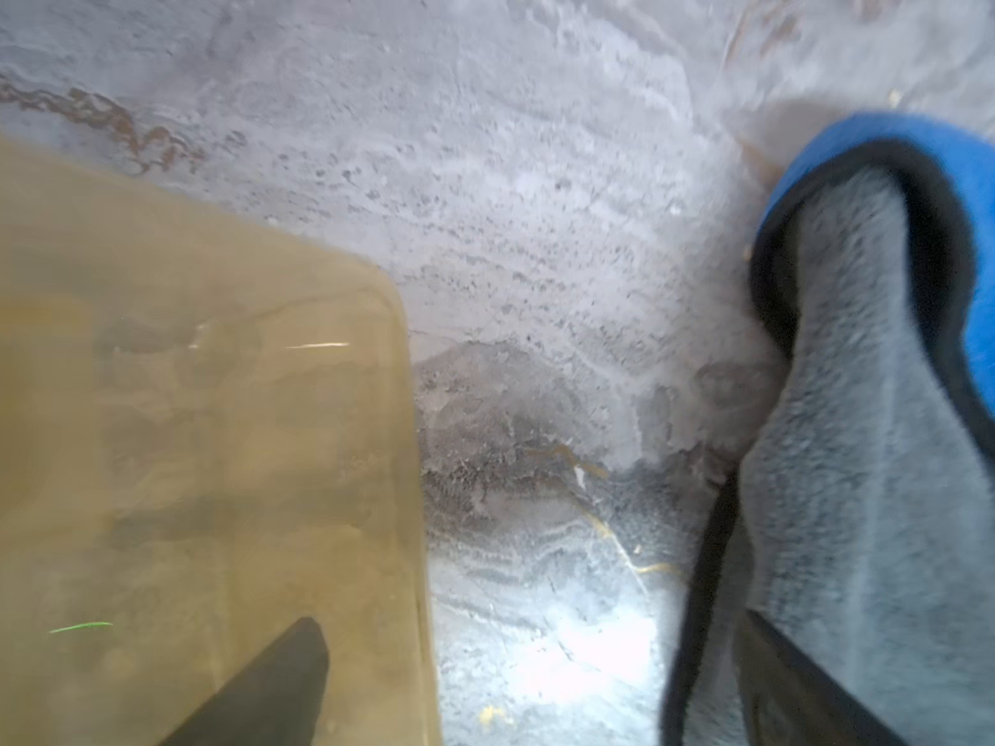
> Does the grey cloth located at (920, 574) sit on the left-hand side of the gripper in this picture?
No
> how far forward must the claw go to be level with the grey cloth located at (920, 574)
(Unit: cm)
2.0 cm
